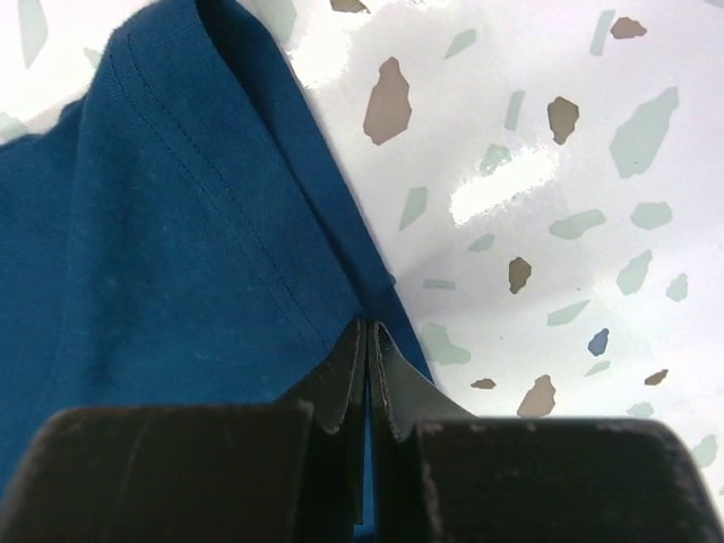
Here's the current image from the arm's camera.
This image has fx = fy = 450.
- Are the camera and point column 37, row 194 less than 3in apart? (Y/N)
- N
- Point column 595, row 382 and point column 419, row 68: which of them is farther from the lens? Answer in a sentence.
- Comparing point column 595, row 382 with point column 419, row 68, the object at greater depth is point column 595, row 382.
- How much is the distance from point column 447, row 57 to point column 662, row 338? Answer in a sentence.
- As the crow flies, point column 447, row 57 to point column 662, row 338 is 4.7in.
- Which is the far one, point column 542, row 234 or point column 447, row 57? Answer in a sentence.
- Between point column 542, row 234 and point column 447, row 57, the one lying at greater depth is point column 542, row 234.
